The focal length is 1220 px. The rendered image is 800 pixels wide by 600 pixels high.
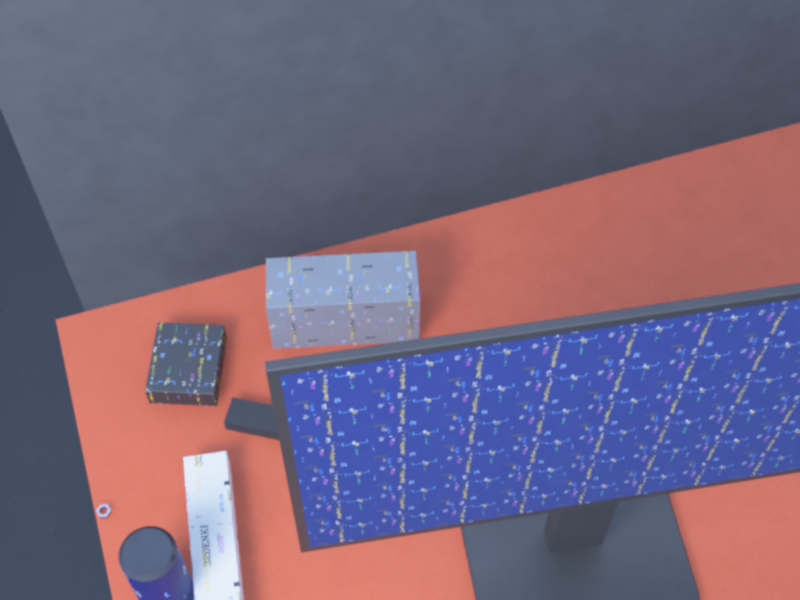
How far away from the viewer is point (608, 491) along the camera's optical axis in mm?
1091

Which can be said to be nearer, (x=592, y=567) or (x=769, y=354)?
(x=769, y=354)

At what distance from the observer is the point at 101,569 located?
6.757 feet

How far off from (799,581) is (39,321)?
155.9 centimetres

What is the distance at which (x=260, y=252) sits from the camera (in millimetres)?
1941

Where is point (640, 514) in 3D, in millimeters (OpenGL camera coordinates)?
(247, -221, -1256)

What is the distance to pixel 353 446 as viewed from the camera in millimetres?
925

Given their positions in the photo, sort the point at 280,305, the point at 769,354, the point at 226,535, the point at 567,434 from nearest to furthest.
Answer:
the point at 769,354 → the point at 567,434 → the point at 226,535 → the point at 280,305

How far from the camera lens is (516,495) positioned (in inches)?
41.81

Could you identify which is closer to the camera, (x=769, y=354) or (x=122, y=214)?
(x=769, y=354)

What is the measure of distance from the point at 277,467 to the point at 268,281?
19.9cm

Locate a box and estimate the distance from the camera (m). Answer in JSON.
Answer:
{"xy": [342, 299], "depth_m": 1.303}

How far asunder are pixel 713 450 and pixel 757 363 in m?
0.153

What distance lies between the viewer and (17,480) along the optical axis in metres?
2.146

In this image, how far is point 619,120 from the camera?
195.3 centimetres

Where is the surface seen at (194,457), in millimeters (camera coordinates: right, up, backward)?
(-212, -162, -1260)

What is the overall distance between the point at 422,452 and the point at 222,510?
35.0cm

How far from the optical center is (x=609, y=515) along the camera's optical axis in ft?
3.842
